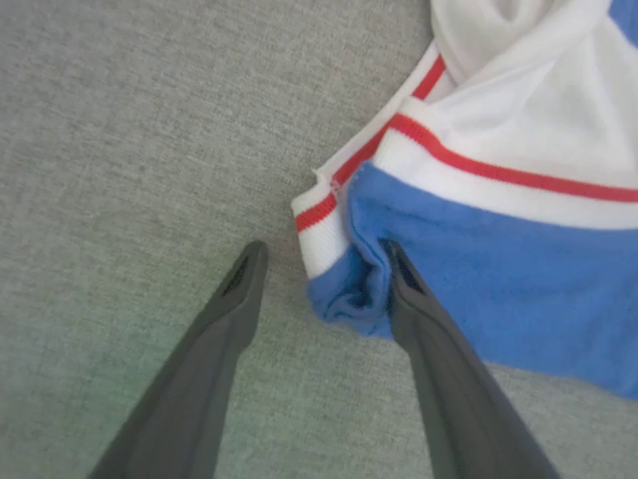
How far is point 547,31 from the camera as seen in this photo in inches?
3.71

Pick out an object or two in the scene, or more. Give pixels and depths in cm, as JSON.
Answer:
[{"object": "bunched garment", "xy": [551, 299], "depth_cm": 11.1}]

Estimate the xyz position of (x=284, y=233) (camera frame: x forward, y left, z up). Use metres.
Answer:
(0.101, 0.011, 0.002)

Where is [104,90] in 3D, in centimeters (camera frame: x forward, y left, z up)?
(9.0, 6.3, 4.4)

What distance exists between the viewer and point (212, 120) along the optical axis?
96mm

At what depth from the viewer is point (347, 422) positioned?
0.353 feet

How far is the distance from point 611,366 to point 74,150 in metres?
0.19

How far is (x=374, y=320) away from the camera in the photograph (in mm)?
98

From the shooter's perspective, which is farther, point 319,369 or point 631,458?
point 631,458

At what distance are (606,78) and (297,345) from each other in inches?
5.34

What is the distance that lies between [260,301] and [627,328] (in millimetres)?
131

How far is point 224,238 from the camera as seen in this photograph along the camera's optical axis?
9.8 centimetres

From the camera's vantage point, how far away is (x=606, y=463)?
4.97 inches

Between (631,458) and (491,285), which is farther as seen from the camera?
(631,458)

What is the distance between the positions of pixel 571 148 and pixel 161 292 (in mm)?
140

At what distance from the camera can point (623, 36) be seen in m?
0.11

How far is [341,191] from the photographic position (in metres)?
0.10
